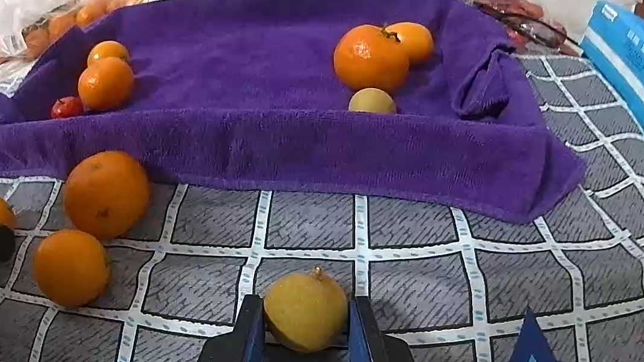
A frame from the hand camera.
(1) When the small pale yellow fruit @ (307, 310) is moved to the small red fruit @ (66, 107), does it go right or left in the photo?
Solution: left
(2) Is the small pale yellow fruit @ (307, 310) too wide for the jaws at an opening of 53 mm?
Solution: no
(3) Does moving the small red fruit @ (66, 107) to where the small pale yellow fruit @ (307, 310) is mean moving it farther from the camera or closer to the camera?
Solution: closer
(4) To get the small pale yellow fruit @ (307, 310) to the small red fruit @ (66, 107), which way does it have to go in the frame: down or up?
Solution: up
